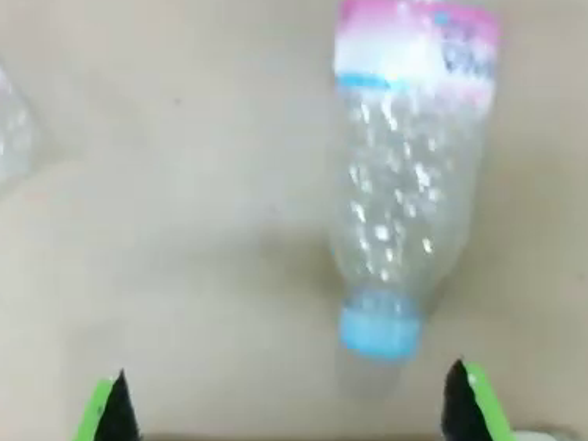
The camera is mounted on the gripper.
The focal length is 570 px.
quick q: the surface at 555,396 under 10 cm from the cam? Reply YES or NO.
NO
Depth estimate for the small bottle located at 408,161, please.
It's about 19.5 cm away.
Let me check the distance from the small bottle located at 408,161 to the surface at 383,132.
Straight line: 1.4 cm.
Can you measure the surface at 432,254 to the surface at 485,347?
Around 6.6 cm.
i need the depth for the surface at 383,132
Looks like 19.3 cm.
Let me know whether the surface at 432,254 is farther from the camera than 30 cm. Reply YES or NO.
NO
